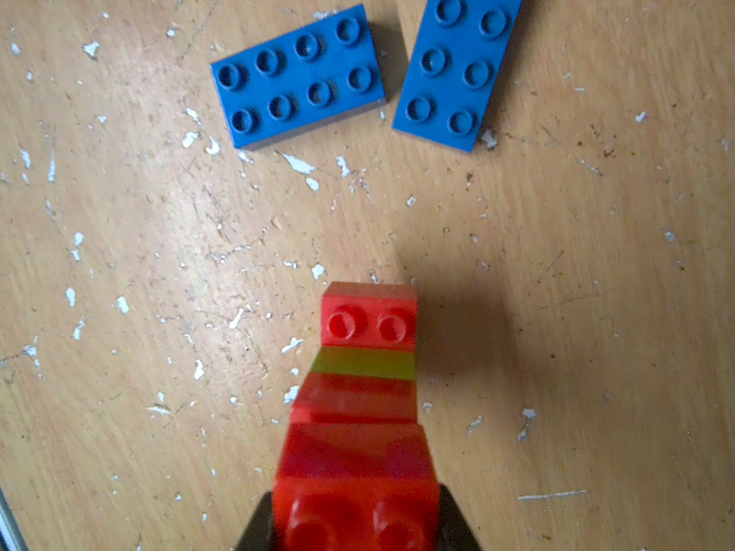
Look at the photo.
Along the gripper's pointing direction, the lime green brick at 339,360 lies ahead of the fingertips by 36 mm.
